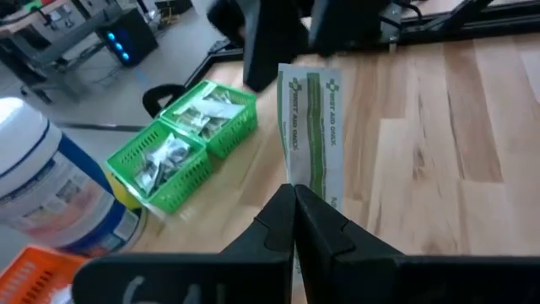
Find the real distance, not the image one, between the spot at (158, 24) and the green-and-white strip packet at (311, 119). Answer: 4.376 metres
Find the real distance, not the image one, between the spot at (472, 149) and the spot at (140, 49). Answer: 3.657 metres
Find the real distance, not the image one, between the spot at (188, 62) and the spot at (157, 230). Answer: 2.810 metres
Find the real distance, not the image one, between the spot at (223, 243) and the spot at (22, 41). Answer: 3.419 metres
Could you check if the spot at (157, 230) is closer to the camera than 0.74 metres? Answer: Yep
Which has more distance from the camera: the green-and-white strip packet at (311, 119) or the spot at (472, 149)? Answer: The spot at (472, 149)
